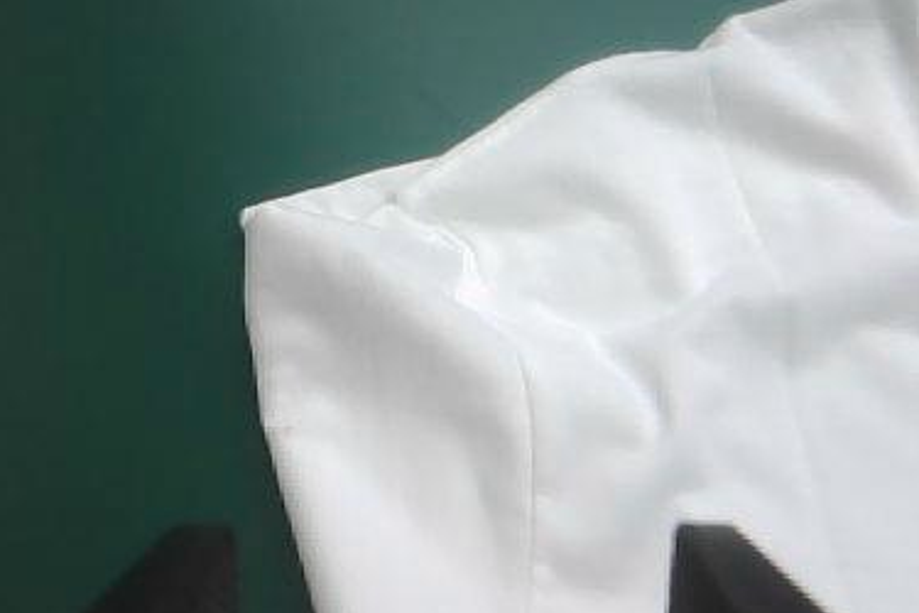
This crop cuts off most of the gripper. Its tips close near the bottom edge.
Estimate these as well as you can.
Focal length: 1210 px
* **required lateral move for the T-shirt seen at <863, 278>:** right
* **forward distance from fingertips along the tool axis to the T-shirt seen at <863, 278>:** 23.0 cm
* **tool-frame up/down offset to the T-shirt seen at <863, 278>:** 5.0 cm down
